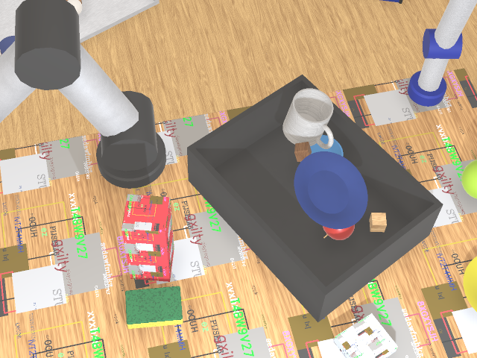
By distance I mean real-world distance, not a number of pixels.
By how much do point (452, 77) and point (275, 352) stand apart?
30.65 inches

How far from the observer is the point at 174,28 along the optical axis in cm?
283.2

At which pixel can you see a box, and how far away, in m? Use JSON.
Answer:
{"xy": [148, 237], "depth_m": 1.457}

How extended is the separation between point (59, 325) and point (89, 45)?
1.437 m

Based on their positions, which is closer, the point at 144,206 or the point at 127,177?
the point at 144,206

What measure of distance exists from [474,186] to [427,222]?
0.156 metres

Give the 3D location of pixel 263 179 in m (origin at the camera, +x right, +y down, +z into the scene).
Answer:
(0.052, 0.001, 1.730)

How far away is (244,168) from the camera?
1.743 metres

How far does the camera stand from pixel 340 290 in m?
1.509

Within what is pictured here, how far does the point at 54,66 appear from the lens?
138.7cm

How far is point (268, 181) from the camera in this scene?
5.668 ft

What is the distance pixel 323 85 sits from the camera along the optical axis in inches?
106.96

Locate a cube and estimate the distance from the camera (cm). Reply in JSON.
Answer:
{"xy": [378, 222], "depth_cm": 164.9}

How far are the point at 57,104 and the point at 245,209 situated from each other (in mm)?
1274

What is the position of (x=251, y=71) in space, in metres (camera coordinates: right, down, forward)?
(0.043, -0.350, 2.739)

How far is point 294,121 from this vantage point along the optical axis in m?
1.624

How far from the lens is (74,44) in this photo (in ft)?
4.561

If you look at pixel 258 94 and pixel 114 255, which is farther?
pixel 258 94

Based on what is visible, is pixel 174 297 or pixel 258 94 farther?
pixel 258 94
